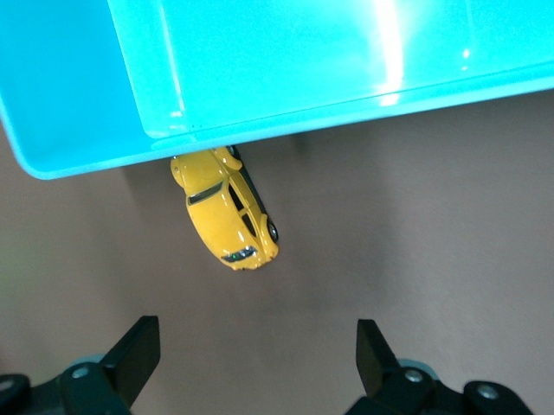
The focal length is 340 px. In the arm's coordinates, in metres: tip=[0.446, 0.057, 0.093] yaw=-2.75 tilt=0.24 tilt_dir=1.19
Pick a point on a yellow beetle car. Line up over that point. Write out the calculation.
Yellow beetle car: at (231, 220)
Spot straight below the gripper: (289, 255)
Error right in the image ≈ -0.036 m
Error up in the image ≈ 0.035 m
Image right, in the arm's axes = (cos(yaw), sin(yaw)) = (cos(-2.75), sin(-2.75)) = (-0.924, -0.382)
Image up, in the arm's axes = (-sin(yaw), cos(yaw)) = (0.382, -0.924)
Move = error right * image right + error up * image up = -0.036 * (-0.924, -0.382) + 0.035 * (0.382, -0.924) = (0.047, -0.019) m
New position = tip + move = (0.446, 0.057) + (0.047, -0.019) = (0.493, 0.038) m
Distance to move = sqrt(0.047^2 + (-0.019)^2) = 0.051 m
Lined up before moving (within 0.02 m)? 0.051 >= 0.02, so no
